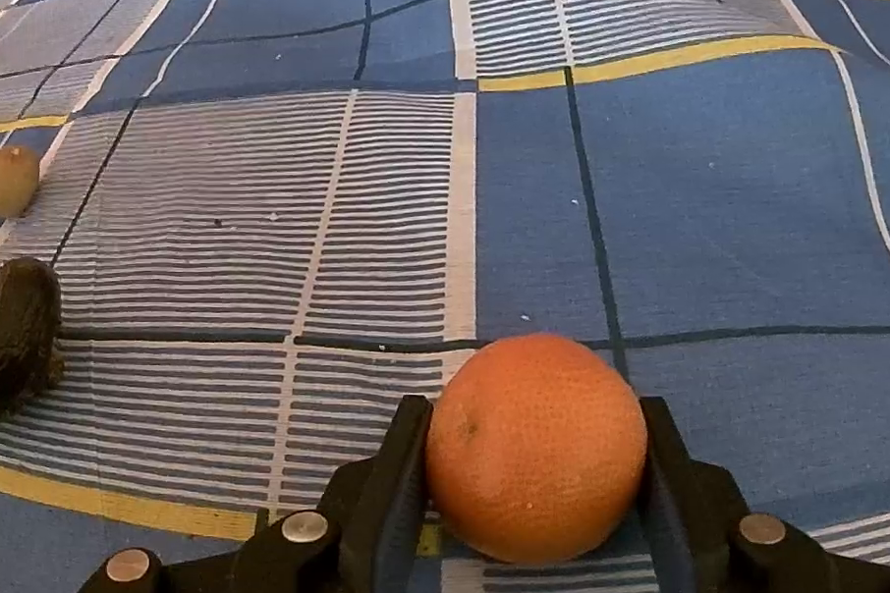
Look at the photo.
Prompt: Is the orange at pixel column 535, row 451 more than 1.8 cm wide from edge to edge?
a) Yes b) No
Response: a

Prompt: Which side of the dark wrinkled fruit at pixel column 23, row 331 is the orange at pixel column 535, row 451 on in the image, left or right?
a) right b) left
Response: a

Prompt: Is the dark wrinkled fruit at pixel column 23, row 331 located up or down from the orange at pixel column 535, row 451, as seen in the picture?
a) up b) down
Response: a

